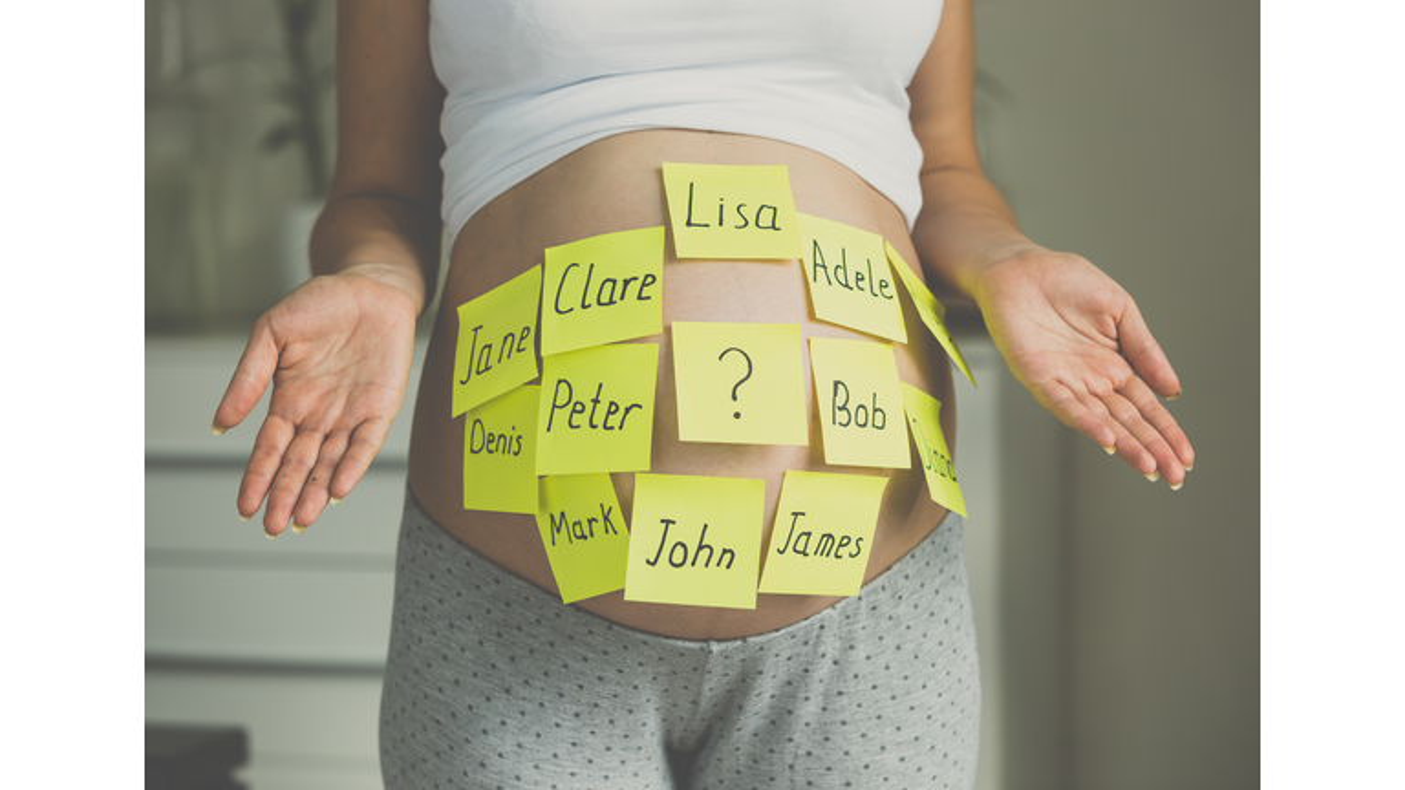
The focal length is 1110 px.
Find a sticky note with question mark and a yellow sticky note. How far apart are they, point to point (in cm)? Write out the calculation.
Sticky note with question mark: at (740, 383), depth ≈ 61.3 cm
Yellow sticky note: at (496, 341), depth ≈ 64.6 cm
Difference across the image ≈ 14.3 cm
Depth difference = 64.6 - 61.3 = 3.3 cm
Straight-line distance = sqrt(difference across the image^2 + depth difference^2) = sqrt(14.3^2 + 3.3^2) = 14.7 cm
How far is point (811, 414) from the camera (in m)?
0.628
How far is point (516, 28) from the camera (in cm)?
65.9
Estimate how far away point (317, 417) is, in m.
0.619
